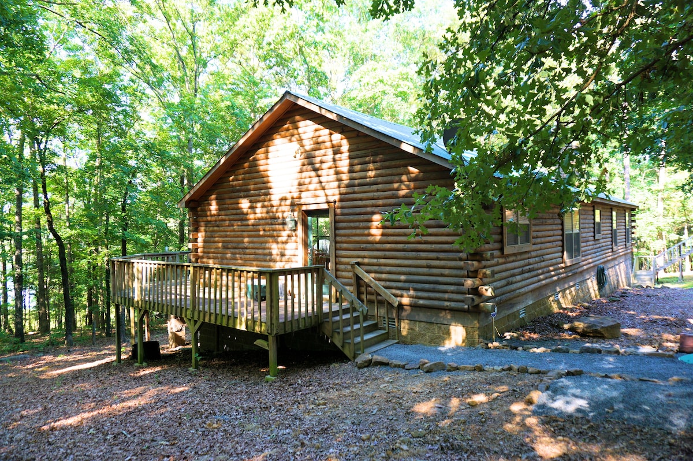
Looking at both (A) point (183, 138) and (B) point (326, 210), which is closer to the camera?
(B) point (326, 210)

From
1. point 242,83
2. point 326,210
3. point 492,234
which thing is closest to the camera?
point 492,234

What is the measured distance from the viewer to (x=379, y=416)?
454cm

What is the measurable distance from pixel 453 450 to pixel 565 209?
11.0 ft

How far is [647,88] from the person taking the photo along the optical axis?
3.71 metres

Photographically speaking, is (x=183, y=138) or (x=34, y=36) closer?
(x=34, y=36)

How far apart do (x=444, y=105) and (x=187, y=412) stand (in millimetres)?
5652

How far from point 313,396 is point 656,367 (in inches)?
194

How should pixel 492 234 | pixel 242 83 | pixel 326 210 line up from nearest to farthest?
1. pixel 492 234
2. pixel 326 210
3. pixel 242 83

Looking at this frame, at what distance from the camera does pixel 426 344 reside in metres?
7.73

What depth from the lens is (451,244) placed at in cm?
752

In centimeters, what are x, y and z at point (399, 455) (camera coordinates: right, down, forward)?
(50, 211, 359)

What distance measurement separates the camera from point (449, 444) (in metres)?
3.63

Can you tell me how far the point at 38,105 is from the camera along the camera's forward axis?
12.7 meters

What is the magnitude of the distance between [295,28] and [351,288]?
22.2m

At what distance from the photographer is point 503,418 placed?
12.9 feet

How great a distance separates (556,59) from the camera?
3.82 metres

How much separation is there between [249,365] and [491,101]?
737 centimetres

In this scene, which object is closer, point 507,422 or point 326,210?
point 507,422

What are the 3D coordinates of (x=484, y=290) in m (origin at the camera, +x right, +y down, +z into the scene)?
(2.61, 1.14, 7.21)

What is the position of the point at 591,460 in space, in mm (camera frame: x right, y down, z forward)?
(1960, 1840, 3059)

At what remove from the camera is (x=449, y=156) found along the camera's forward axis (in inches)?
285

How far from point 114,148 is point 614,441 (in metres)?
17.2
